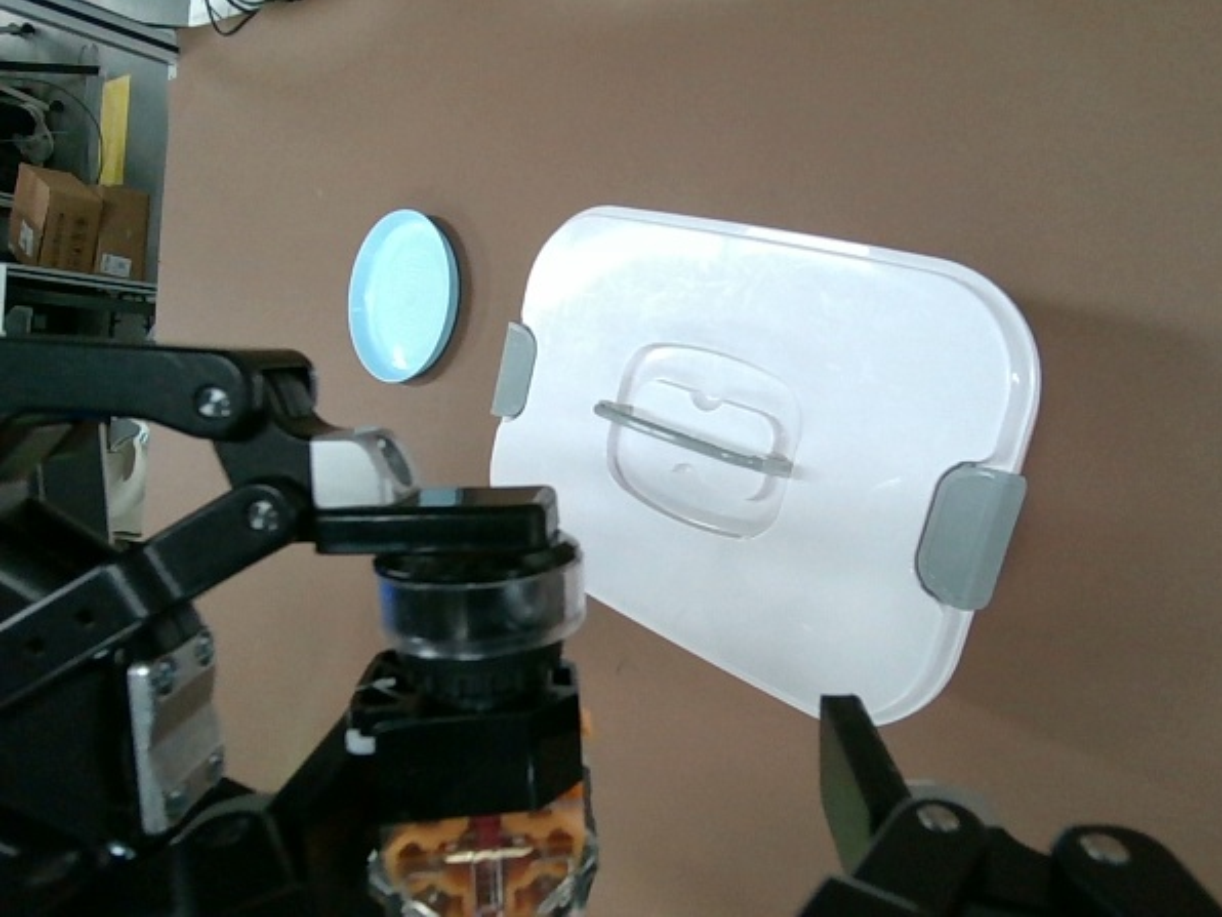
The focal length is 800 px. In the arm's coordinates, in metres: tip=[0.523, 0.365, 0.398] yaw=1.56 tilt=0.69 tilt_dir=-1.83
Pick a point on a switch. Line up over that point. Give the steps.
Switch: at (482, 776)
Where the gripper would land: (608, 716)
Offset right in the image ≈ 0.002 m
Offset up in the image ≈ 0.000 m
Image right, in the arm's axes = (cos(yaw), sin(yaw)) = (cos(1.56), sin(1.56)) = (0.011, 1.000)
Image up, in the arm's axes = (-sin(yaw), cos(yaw)) = (-1.000, 0.011)
Move = offset right × image right + offset up × image up = 0.002 × (0.011, 1.000) + 0.000 × (-1.000, 0.011) = (0.000, 0.002) m
Goal = tip + move = (0.523, 0.365) + (0.000, 0.002) = (0.523, 0.367) m
Distance to move = √(0.000² + 0.002²) = 0.002 m
Lined up before moving (within 0.02 m)? 0.002 < 0.02, so yes
